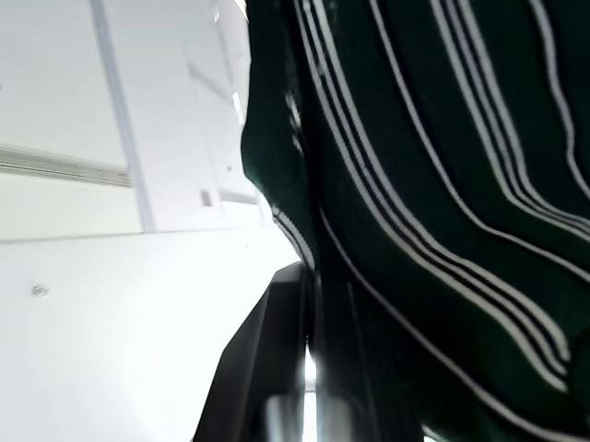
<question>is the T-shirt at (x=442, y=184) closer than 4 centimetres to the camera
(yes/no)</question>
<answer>no</answer>
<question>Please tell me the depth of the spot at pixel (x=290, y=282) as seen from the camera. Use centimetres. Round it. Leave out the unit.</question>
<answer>8</answer>
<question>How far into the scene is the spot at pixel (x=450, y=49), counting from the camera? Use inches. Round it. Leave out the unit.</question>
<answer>3</answer>
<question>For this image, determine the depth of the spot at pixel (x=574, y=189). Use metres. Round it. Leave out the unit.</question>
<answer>0.09</answer>
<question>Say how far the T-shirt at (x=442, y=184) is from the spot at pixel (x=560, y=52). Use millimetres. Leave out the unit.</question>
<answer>53</answer>
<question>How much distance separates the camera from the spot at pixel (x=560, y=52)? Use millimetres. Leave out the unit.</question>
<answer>84</answer>
